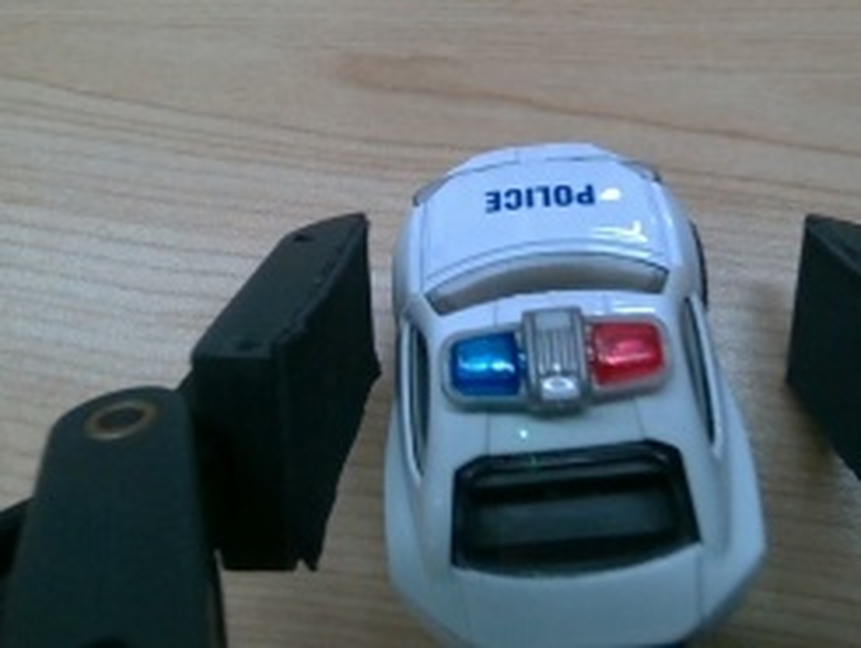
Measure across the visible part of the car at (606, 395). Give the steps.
Real size ≈ 3.4 cm
Opposite edges: (397, 395), (733, 395)
Size in pixels = 733 - 397 = 336 px
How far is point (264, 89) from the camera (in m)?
0.132
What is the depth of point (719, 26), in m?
0.131
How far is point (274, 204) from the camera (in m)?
0.123
